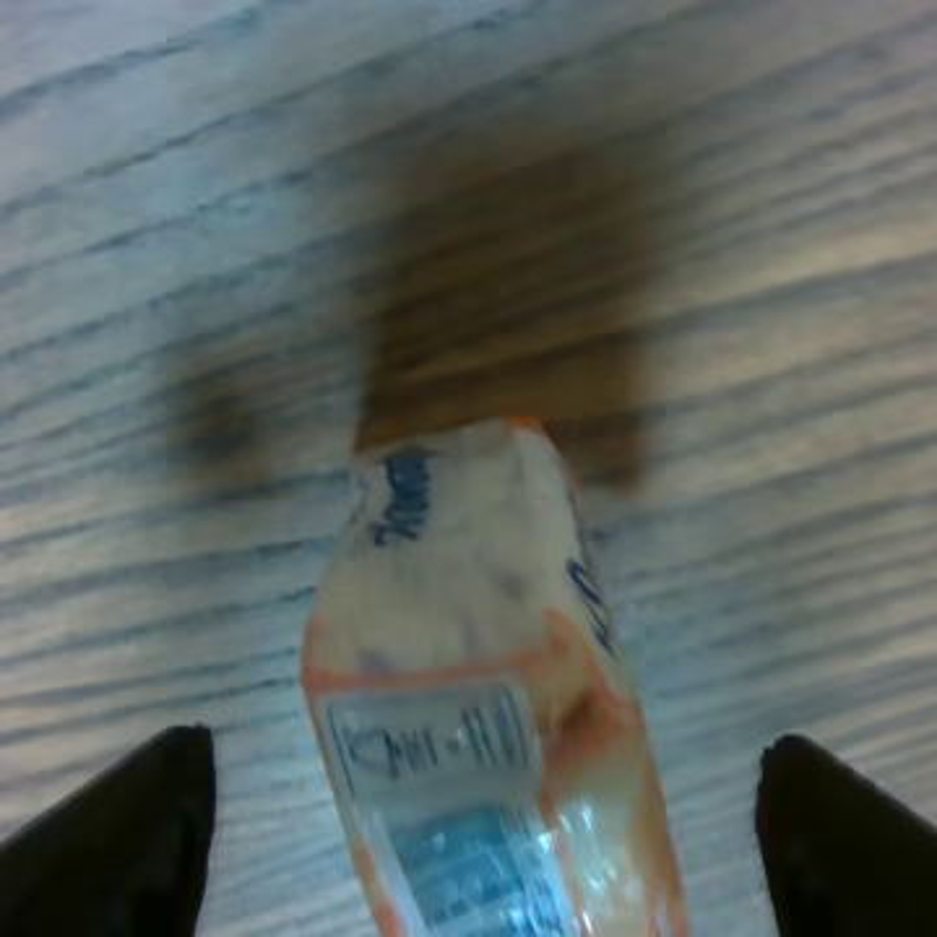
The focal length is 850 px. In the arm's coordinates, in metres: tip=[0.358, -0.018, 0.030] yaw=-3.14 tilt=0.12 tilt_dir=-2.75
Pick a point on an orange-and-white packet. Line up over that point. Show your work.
Orange-and-white packet: pixel (467, 680)
Where the gripper would land: (490, 775)
Error right in the image ≈ -0.003 m
Error up in the image ≈ 0.018 m
Image right, in the arm's axes = (cos(yaw), sin(yaw)) = (cos(-3.14), sin(-3.14)) = (-1.000, -0.002)
Image up, in the arm's axes = (-sin(yaw), cos(yaw)) = (0.002, -1.000)
Move = error right · image right + error up · image up = -0.003 · (-1.000, -0.002) + 0.018 · (0.002, -1.000) = (0.003, -0.018) m
Target = tip + move = (0.358, -0.018) + (0.003, -0.018) = (0.361, -0.036) m
Length of the move = √(0.003² + (-0.018)²) = 0.018 m
Lined up to begin with (within 0.02 m)? 0.018 < 0.02, so yes
